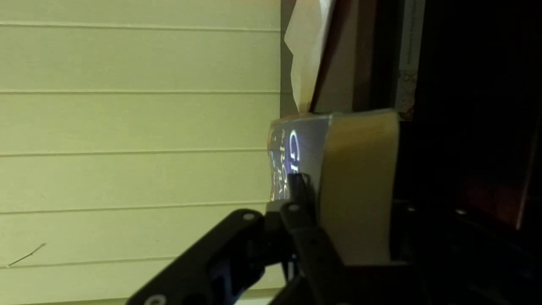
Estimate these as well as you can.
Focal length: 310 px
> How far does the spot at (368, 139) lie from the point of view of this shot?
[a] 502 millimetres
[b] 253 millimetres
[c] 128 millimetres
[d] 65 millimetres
[c] 128 millimetres
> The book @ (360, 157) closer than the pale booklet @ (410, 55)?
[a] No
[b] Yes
[b] Yes
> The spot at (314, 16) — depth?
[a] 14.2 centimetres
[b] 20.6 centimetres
[b] 20.6 centimetres
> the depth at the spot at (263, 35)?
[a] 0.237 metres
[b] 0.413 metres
[b] 0.413 metres
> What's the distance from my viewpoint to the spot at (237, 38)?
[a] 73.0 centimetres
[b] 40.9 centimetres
[b] 40.9 centimetres
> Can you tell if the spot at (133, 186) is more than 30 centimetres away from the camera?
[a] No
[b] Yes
[b] Yes
